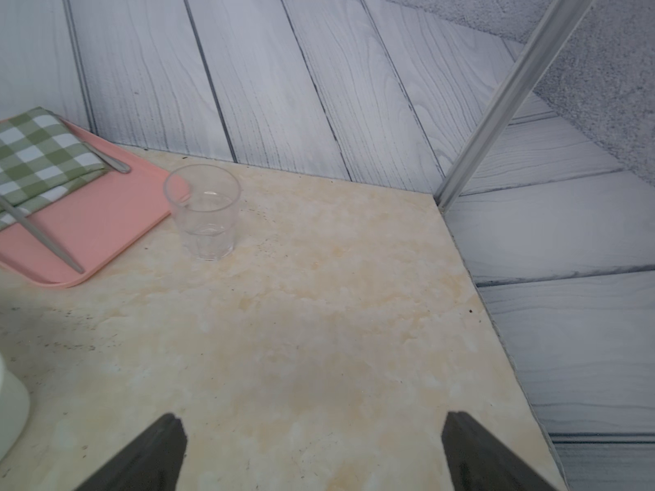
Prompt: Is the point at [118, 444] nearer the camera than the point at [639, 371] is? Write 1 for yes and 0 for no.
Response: 1

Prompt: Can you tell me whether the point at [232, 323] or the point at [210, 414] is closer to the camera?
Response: The point at [210, 414] is in front.

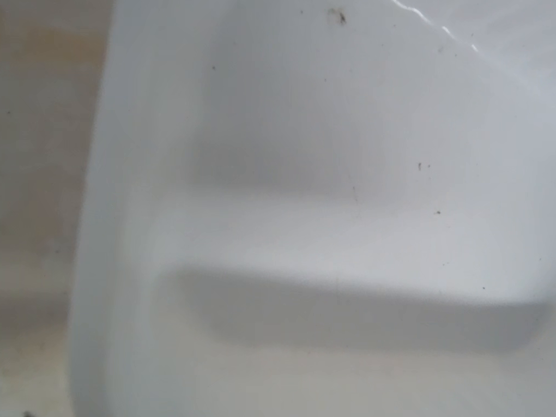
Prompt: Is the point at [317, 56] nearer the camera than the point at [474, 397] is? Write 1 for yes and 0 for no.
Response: 1

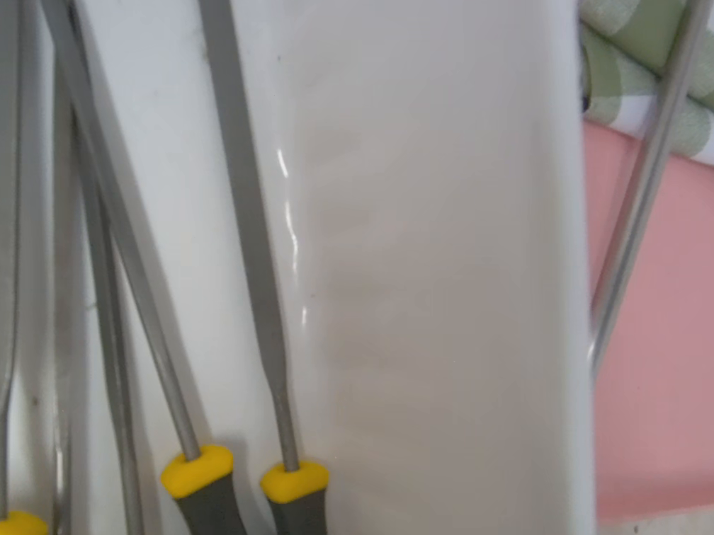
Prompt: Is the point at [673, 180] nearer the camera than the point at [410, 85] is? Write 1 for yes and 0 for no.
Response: 0

